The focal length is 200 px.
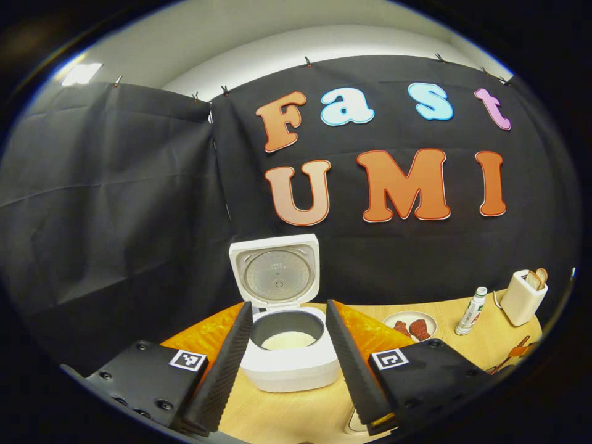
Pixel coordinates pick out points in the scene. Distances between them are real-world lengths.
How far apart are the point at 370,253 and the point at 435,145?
569mm

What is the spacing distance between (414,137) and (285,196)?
64.8 centimetres

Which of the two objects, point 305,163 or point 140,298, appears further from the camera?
point 305,163

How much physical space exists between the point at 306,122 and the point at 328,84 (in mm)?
256

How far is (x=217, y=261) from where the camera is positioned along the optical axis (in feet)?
3.155

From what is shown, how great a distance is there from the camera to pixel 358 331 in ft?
0.325

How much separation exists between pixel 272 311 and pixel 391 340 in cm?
54.4

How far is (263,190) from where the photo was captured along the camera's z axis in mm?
998

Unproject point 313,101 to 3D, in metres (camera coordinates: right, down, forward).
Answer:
(0.089, -0.633, 0.751)

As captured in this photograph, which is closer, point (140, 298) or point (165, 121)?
point (140, 298)

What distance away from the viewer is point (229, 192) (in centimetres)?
109.7

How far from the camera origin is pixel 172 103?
2.440 ft

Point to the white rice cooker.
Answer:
[291, 361]

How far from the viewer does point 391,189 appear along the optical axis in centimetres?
68.1

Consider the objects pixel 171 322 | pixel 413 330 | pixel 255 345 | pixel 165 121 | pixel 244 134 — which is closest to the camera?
pixel 255 345

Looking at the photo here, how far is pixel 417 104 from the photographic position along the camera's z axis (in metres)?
0.550

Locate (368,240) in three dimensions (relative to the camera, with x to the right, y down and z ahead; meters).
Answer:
(0.295, 0.082, 0.761)

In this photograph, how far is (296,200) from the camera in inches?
35.17
